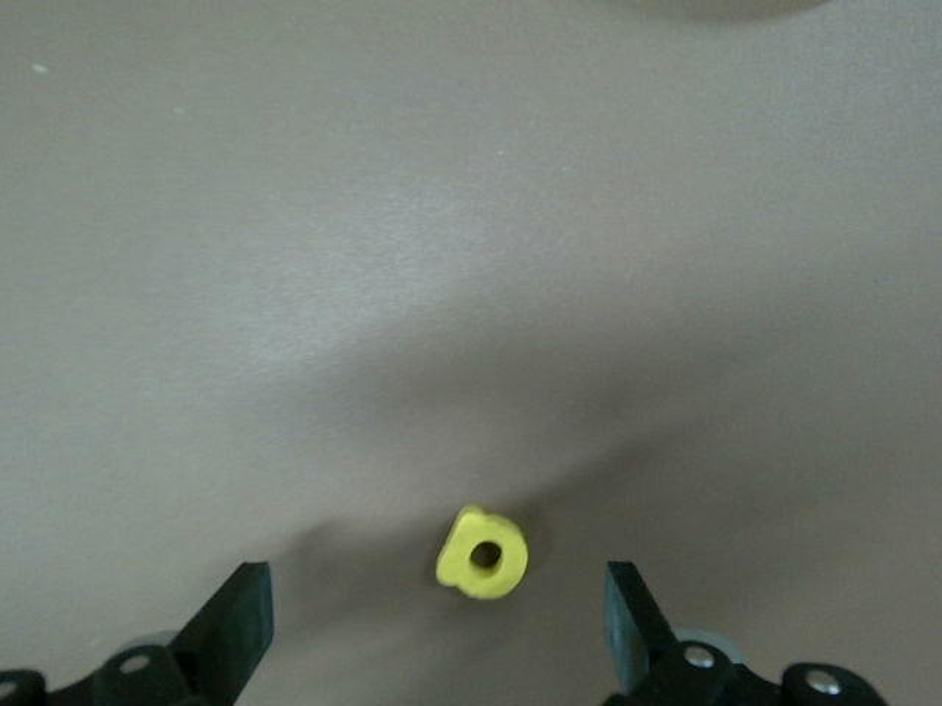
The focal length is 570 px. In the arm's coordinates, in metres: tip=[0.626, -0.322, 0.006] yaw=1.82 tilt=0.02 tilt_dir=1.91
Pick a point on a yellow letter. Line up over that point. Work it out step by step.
Yellow letter: pixel (484, 553)
Going straight down, the gripper lands at: (441, 561)
Gap right in the picture: about 0.014 m
Gap up in the picture: about -0.001 m
Picture right, in the arm's axes = (cos(yaw), sin(yaw)) = (cos(1.82), sin(1.82)) = (-0.247, 0.969)
Picture up, in the arm's axes = (-sin(yaw), cos(yaw)) = (-0.969, -0.247)
Move = gap right * picture right + gap up * picture up = 0.014 * (-0.247, 0.969) + (-0.001) * (-0.969, -0.247) = (-0.002, 0.014) m
Target = tip + move = (0.626, -0.322) + (-0.002, 0.014) = (0.624, -0.308) m
Length of the move = sqrt((-0.002)^2 + 0.014^2) = 0.014 m
Lined up already (within 0.02 m)? 0.014 < 0.02, so yes
